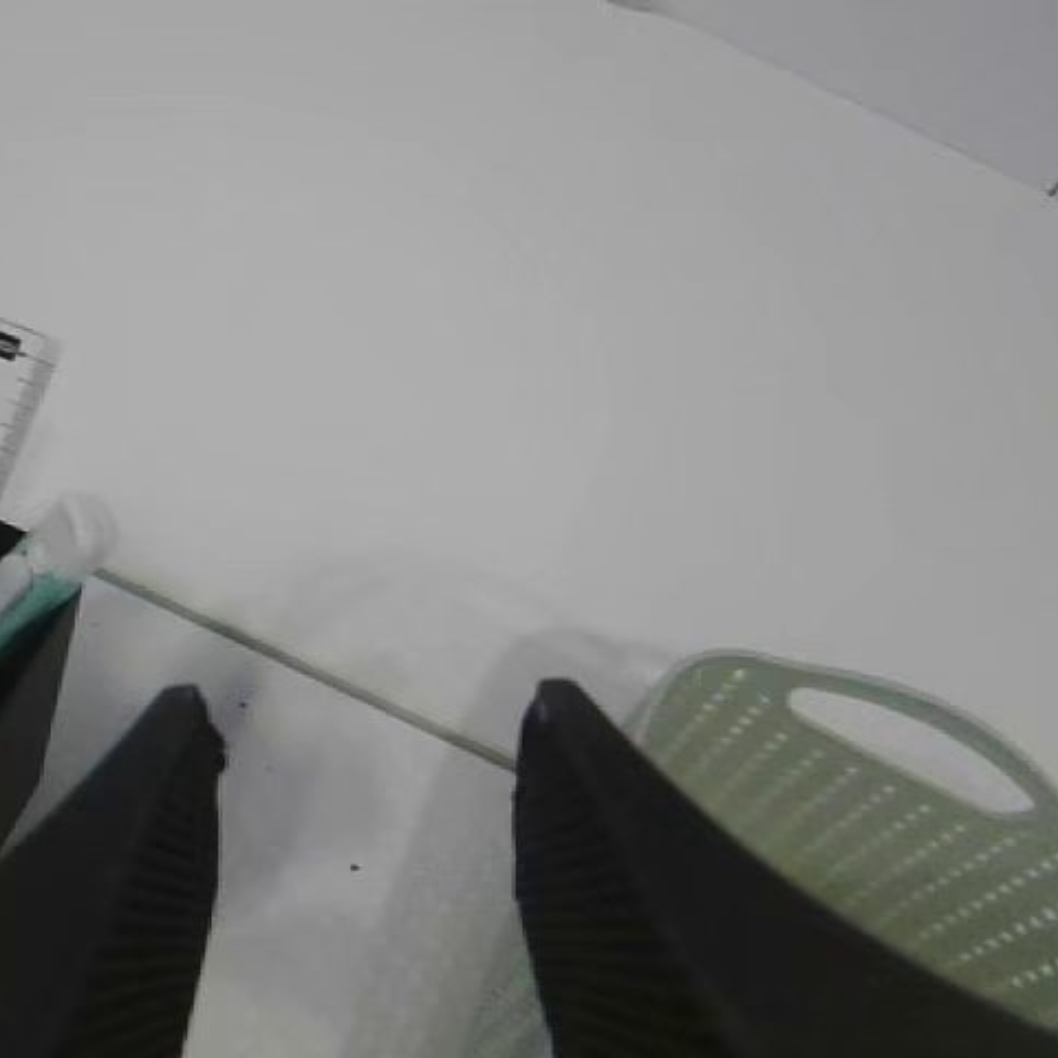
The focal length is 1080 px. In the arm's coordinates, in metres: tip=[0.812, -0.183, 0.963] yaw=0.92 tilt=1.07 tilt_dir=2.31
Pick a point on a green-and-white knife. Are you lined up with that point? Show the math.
Green-and-white knife: pixel (14, 609)
Where the gripper would land if lowered vertically: (119, 1017)
Gap right in the picture: about -0.040 m
Gap up in the picture: about 0.058 m
Picture right, in the arm's axes = (cos(yaw), sin(yaw)) = (cos(0.92), sin(0.92)) = (0.606, 0.796)
Picture up, in the arm's axes = (-sin(yaw), cos(yaw)) = (-0.796, 0.606)
Move = gap right * picture right + gap up * picture up = -0.040 * (0.606, 0.796) + 0.058 * (-0.796, 0.606) = (-0.070, 0.003) m
New position = tip + move = (0.812, -0.183) + (-0.070, 0.003) = (0.742, -0.180) m
Distance to move = sqrt((-0.070)^2 + 0.003^2) = 0.070 m
Lined up (within 0.02 m)? 0.070 >= 0.02, so no
